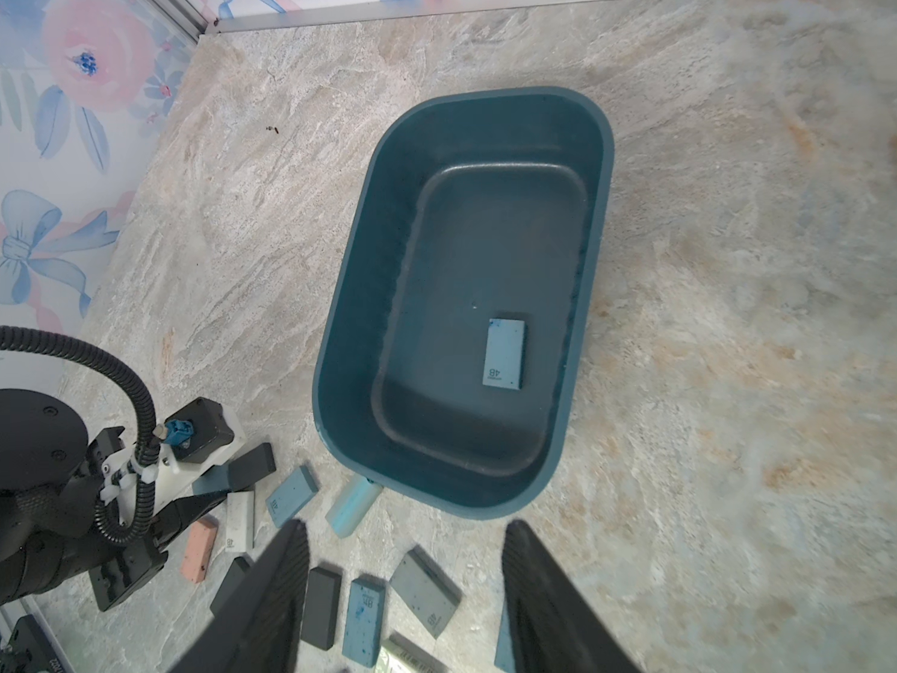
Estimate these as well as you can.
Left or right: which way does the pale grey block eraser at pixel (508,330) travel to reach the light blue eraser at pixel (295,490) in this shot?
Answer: left
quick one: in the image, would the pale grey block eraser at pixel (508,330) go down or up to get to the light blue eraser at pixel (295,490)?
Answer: down
